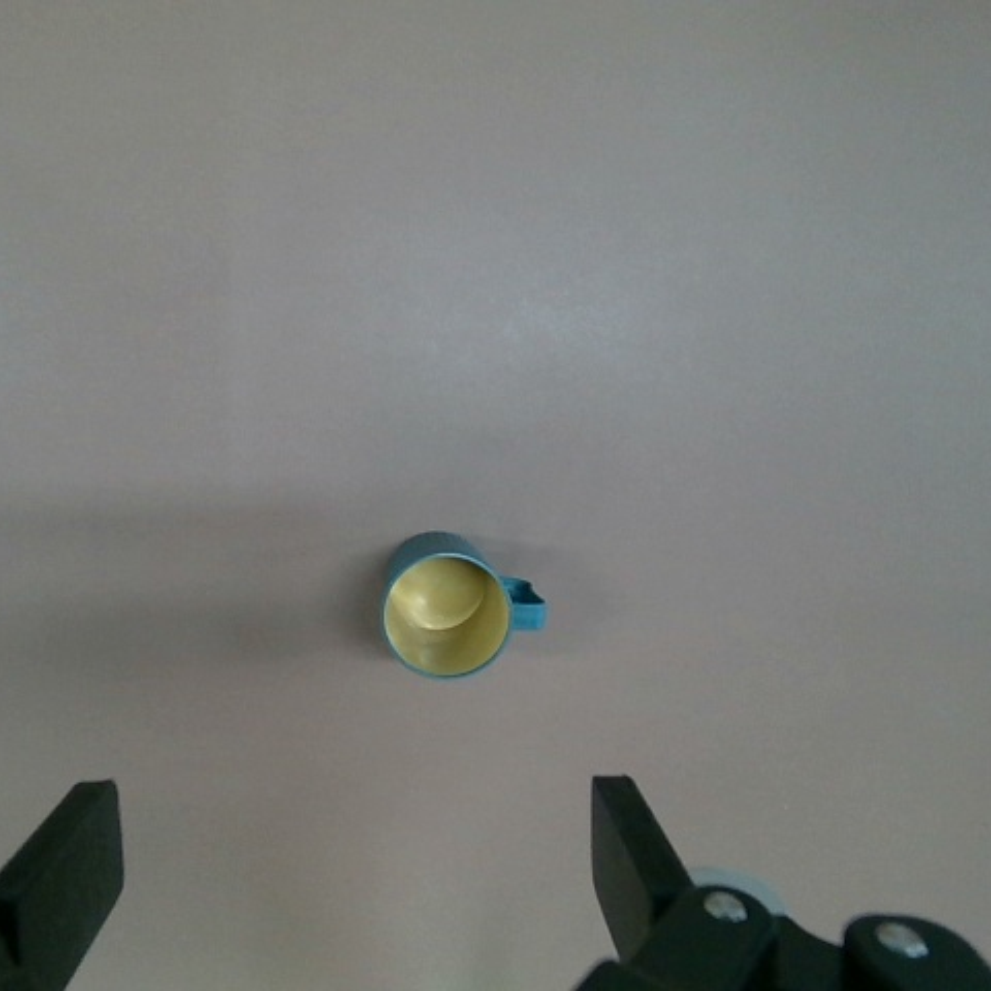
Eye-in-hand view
1. does the cup fall within 60 centimeters of gripper tips
Reply YES or NO.
YES.
2. Robot self-check: advance 91 centimeters in gripper direction; still short of the handle? Reply YES or NO.
NO.
3. Which way should I jog the tool to line it up with the handle, left or right?
Right.
